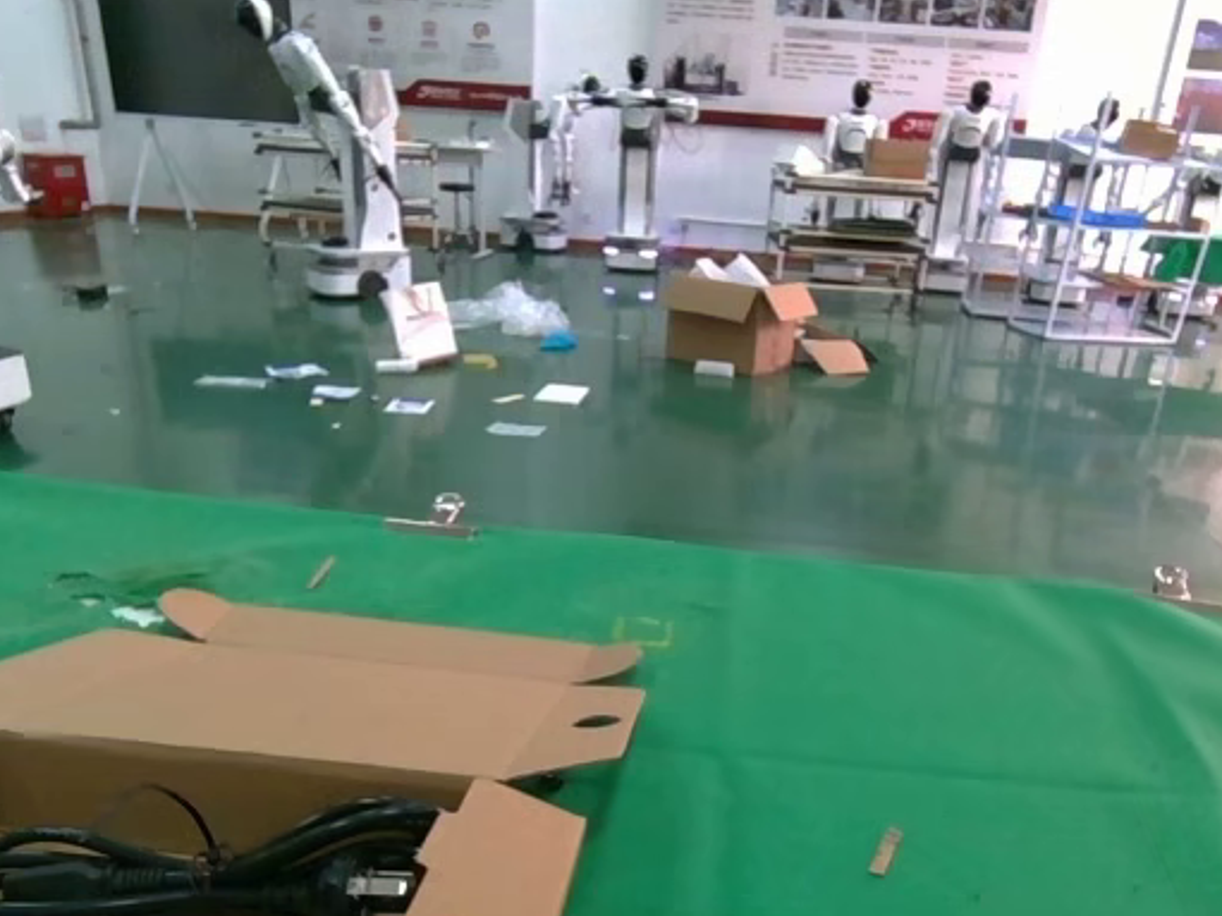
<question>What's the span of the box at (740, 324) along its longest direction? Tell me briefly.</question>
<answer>Taking its longest dimension, the box at (740, 324) measures about 0.57 meters.</answer>
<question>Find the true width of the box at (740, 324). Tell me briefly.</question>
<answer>The width across the box at (740, 324) works out to 0.36 meters.</answer>
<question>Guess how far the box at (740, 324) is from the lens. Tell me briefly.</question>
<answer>The box at (740, 324) sits 4.07 meters from the camera.</answer>
